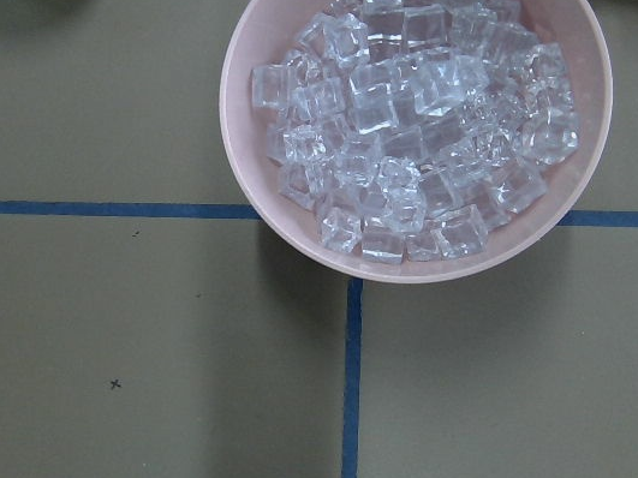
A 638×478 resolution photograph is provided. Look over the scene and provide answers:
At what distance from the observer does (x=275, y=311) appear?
385 millimetres

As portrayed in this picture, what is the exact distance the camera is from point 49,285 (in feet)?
1.331

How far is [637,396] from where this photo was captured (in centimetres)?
35.4

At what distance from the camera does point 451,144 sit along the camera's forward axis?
0.321 metres

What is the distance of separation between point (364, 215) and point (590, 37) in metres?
0.153

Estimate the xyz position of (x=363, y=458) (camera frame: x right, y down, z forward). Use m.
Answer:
(0.029, 0.144, 0.369)

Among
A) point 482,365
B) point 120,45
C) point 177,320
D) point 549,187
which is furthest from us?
point 120,45

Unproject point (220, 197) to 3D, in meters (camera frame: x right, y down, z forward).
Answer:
(-0.071, -0.030, 0.398)

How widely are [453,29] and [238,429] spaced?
29.1cm

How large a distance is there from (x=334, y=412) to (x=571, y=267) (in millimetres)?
183

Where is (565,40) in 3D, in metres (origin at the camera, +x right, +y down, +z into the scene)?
(0.136, -0.110, 0.309)

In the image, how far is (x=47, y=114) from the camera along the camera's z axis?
420 millimetres

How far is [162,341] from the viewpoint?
15.43 inches

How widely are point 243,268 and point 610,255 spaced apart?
24.4 centimetres

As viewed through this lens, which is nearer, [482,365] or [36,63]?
[482,365]

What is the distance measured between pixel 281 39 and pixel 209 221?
13.7cm

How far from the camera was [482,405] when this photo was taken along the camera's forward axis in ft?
1.194

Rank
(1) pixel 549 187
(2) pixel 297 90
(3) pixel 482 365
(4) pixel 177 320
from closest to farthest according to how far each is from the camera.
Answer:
1. (1) pixel 549 187
2. (2) pixel 297 90
3. (3) pixel 482 365
4. (4) pixel 177 320

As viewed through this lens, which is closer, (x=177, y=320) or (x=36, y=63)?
(x=177, y=320)

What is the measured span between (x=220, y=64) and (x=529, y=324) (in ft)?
0.930

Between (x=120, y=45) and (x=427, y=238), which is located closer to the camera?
(x=427, y=238)

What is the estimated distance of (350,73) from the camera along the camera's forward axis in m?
0.336

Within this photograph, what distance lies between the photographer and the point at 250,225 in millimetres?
393
